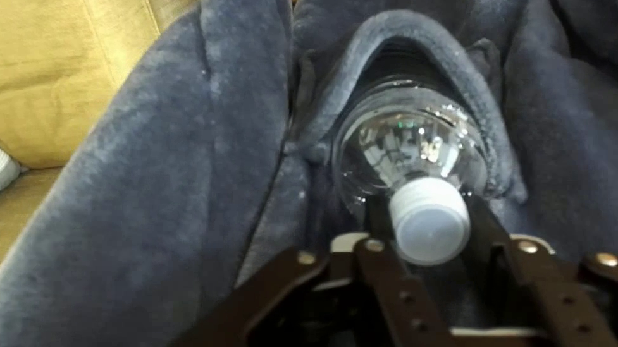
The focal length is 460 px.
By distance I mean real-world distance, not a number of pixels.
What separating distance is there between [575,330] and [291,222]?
11.1 centimetres

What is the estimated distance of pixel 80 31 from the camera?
80.0cm

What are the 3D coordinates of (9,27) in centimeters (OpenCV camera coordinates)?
(-50.8, -24.9, 82.6)

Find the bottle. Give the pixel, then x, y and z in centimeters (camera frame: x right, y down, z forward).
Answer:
(411,131), at (3.9, -1.6, 17.4)

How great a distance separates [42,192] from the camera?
104.6cm

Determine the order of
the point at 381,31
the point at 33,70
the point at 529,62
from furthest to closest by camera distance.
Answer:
the point at 33,70 → the point at 529,62 → the point at 381,31

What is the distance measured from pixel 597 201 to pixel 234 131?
0.493ft

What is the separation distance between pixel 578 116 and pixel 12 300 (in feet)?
0.77

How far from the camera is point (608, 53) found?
26.3 centimetres

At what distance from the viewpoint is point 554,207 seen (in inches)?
7.52

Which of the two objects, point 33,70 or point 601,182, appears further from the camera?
point 33,70

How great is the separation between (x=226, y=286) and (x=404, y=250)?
6.5cm

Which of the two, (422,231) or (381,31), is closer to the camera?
(422,231)

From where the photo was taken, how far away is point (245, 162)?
18.9cm

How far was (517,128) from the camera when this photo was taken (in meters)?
0.23

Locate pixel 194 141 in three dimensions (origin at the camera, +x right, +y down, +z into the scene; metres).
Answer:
(-0.044, -0.012, 0.183)

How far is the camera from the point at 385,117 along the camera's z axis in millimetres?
179

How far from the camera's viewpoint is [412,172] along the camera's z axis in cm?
16.9
